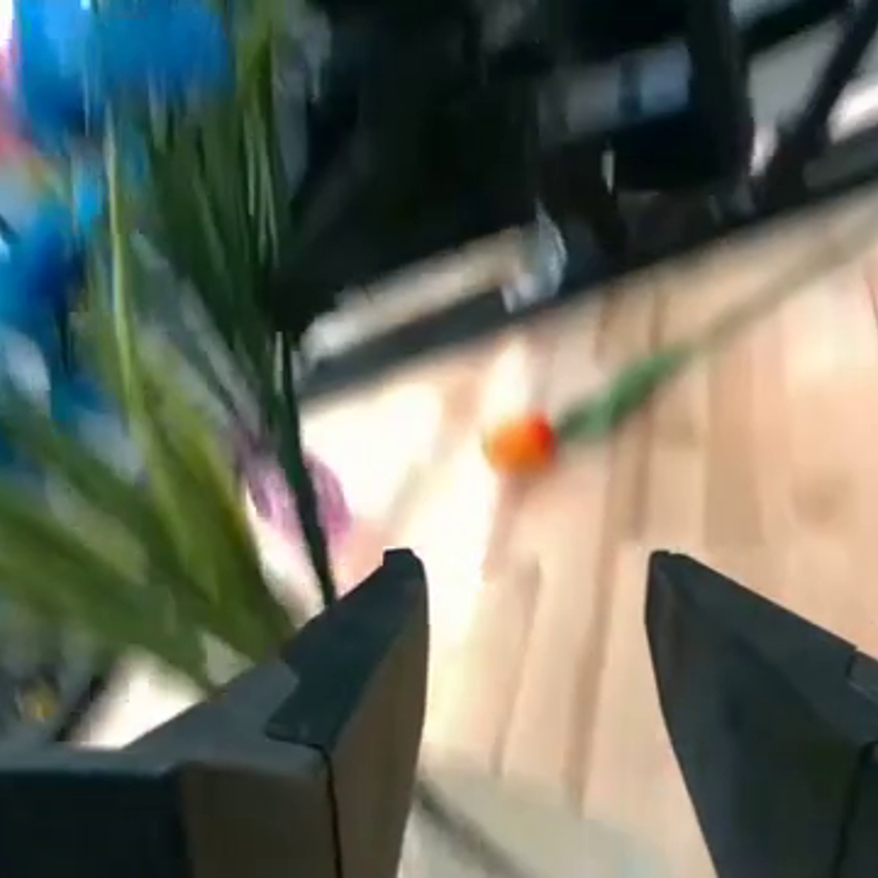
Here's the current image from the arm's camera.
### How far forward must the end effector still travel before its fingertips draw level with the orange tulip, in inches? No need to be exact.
14

